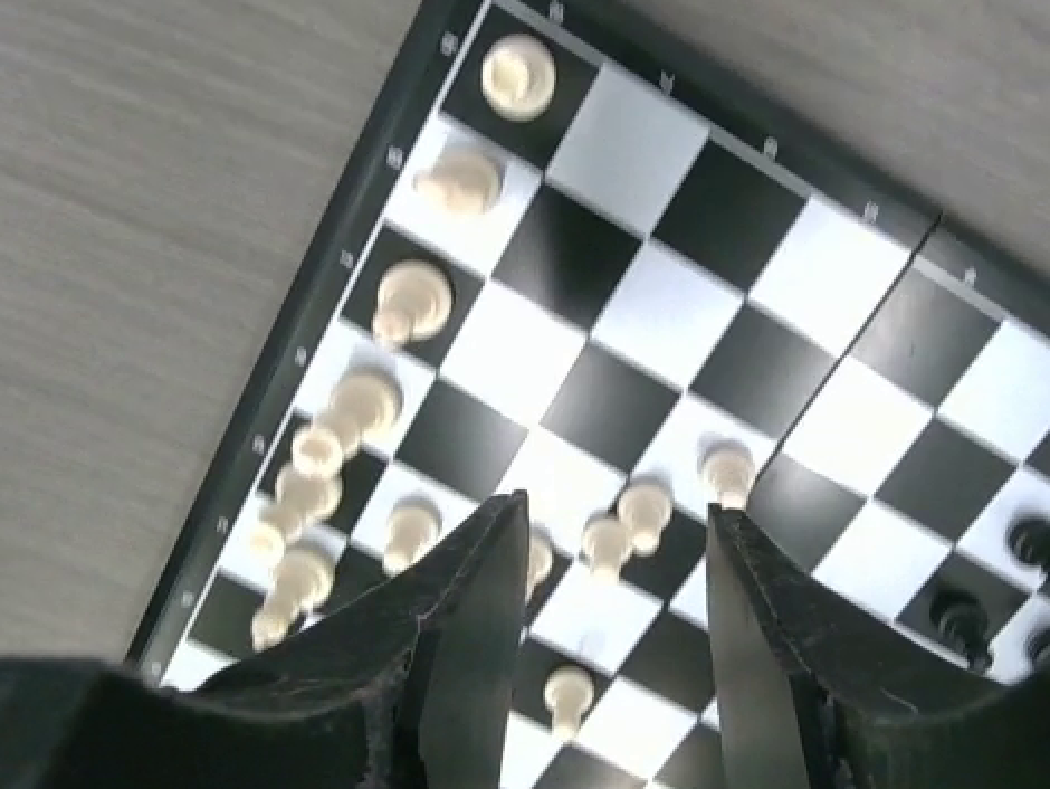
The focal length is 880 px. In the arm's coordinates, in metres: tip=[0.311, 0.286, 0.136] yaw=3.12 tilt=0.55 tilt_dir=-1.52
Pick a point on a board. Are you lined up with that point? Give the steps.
Board: at (686, 276)
Spot straight below the gripper: (636, 367)
Gap right in the image ≈ 0.013 m
Gap up in the image ≈ 0.026 m
Image right, in the arm's axes = (cos(yaw), sin(yaw)) = (cos(3.12), sin(3.12)) = (-1.000, 0.022)
Image up, in the arm's axes = (-sin(yaw), cos(yaw)) = (-0.022, -1.000)
Move = gap right × image right + gap up × image up = 0.013 × (-1.000, 0.022) + 0.026 × (-0.022, -1.000) = (-0.014, -0.026) m
Goal = tip + move = (0.311, 0.286) + (-0.014, -0.026) = (0.297, 0.260) m
Length of the move = √((-0.014)² + (-0.026)²) = 0.030 m
Lined up (within 0.02 m)? 0.030 ≥ 0.02, so no
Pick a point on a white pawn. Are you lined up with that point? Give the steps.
White pawn: at (568, 694)
Spot straight below the gripper: (636, 367)
Gap right in the image ≈ -0.022 m
Gap up in the image ≈ -0.106 m
Image right, in the arm's axes = (cos(yaw), sin(yaw)) = (cos(3.12), sin(3.12)) = (-1.000, 0.022)
Image up, in the arm's axes = (-sin(yaw), cos(yaw)) = (-0.022, -1.000)
Move = gap right × image right + gap up × image up = -0.022 × (-1.000, 0.022) + (-0.106) × (-0.022, -1.000) = (0.024, 0.106) m
Goal = tip + move = (0.311, 0.286) + (0.024, 0.106) = (0.335, 0.392) m
Length of the move = √(0.024² + 0.106²) = 0.109 m
Lined up (within 0.02 m)? 0.109 ≥ 0.02, so no
